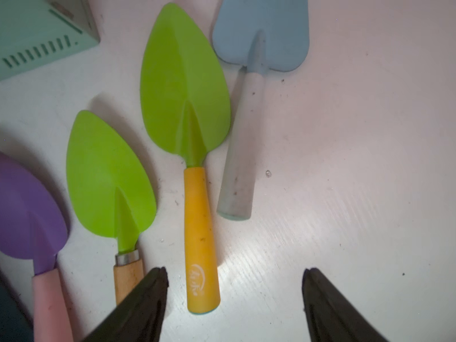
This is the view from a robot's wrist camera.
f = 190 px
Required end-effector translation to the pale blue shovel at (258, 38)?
14 millimetres right, 108 millimetres up, 125 millimetres forward.
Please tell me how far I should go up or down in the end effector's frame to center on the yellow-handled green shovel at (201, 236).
23 millimetres down.
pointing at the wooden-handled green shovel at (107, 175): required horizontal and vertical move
117 millimetres left, 9 millimetres up.
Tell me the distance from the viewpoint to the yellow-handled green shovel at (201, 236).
151 millimetres.
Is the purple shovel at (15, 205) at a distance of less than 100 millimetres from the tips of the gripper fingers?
No.
